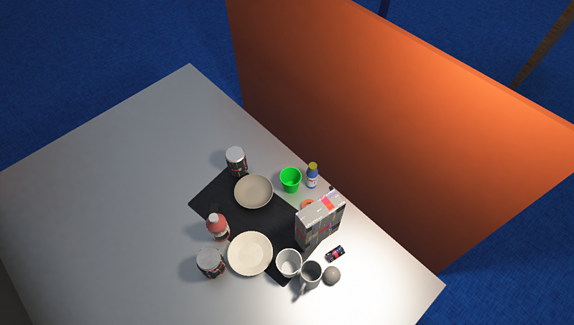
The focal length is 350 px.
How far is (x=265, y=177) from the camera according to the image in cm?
130.2

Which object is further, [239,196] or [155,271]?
[239,196]

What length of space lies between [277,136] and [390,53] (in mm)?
1128

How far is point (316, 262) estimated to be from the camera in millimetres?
1062

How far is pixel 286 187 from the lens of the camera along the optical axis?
1247mm

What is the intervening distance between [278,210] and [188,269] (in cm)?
36.5

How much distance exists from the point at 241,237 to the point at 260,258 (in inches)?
3.83

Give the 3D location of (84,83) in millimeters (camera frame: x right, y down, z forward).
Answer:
(-1446, -563, 2467)

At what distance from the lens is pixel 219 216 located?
113.1cm

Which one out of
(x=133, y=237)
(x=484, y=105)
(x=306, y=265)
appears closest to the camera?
(x=484, y=105)

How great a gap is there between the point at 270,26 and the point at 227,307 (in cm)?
111.3

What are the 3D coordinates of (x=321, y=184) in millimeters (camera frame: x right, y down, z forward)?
(133, 84, 1322)

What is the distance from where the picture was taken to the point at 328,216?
1.031 meters

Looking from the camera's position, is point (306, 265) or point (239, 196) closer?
point (306, 265)

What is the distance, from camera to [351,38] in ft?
3.802

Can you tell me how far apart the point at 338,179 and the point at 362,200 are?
167 mm

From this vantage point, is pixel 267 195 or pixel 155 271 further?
pixel 267 195

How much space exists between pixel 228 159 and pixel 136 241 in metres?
0.428

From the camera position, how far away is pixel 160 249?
3.911 ft

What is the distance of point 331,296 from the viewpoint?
1.103 meters

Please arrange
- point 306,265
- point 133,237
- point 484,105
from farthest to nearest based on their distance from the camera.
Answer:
point 133,237, point 306,265, point 484,105

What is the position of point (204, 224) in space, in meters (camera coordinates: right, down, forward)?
(-0.297, 0.222, 1.240)

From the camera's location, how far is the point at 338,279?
1.093m
